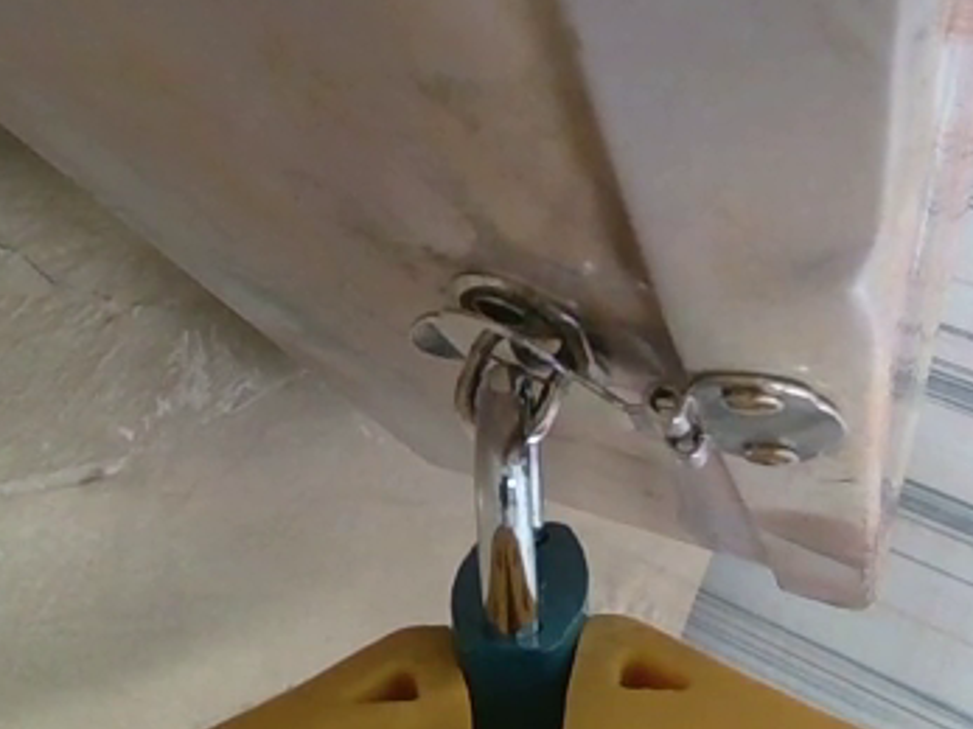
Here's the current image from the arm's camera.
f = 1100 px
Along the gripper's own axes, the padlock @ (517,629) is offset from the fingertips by zero centimetres to the right, one centimetre up and one centimetre back.
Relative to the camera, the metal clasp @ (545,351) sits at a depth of eight centimetres.
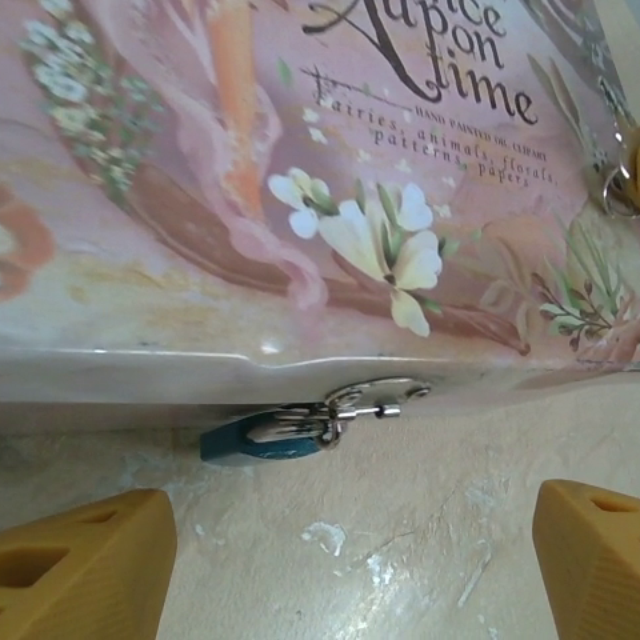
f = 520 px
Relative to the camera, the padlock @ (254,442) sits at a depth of eleven centimetres.
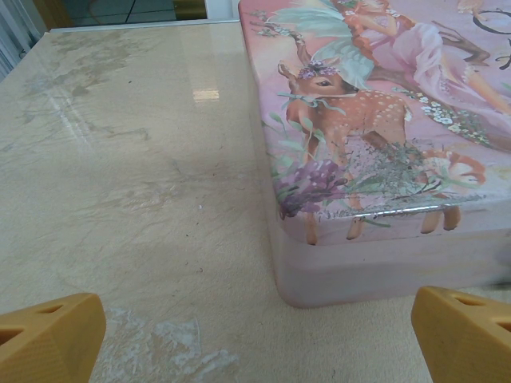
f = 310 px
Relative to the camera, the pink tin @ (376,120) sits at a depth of twelve centimetres.
